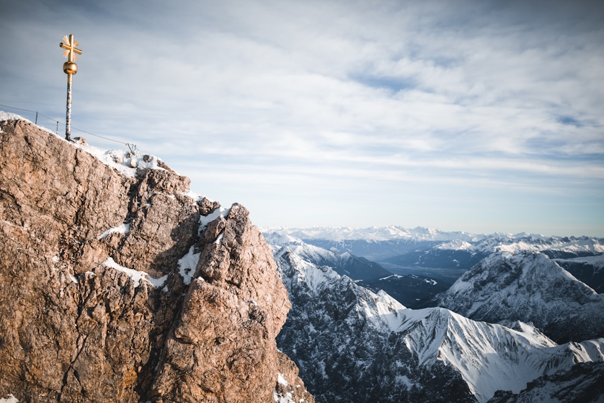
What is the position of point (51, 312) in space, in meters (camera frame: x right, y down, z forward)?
(-28.31, 12.45, 35.60)

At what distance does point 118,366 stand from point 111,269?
11.3 meters

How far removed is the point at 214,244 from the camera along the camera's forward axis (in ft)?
140

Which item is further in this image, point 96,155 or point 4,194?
point 96,155

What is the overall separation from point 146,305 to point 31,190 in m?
18.9

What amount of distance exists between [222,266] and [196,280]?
12.0ft

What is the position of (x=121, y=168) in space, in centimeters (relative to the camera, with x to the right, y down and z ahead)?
(-2553, -454, 4432)

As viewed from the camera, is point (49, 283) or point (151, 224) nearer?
point (49, 283)

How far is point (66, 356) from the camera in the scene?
117 ft

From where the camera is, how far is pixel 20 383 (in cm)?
3429

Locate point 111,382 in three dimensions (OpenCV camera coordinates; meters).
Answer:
(-22.21, 21.02, 36.75)

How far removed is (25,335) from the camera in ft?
113

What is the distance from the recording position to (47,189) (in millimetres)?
37737

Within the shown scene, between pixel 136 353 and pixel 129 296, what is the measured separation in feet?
22.1

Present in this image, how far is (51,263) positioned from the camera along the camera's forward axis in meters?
36.5

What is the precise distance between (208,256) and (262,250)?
1019 cm

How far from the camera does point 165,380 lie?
3709cm

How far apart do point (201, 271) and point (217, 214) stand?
344 inches

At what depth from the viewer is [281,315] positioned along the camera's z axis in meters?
52.2

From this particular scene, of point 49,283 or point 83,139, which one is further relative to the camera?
point 83,139

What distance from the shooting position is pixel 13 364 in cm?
3410
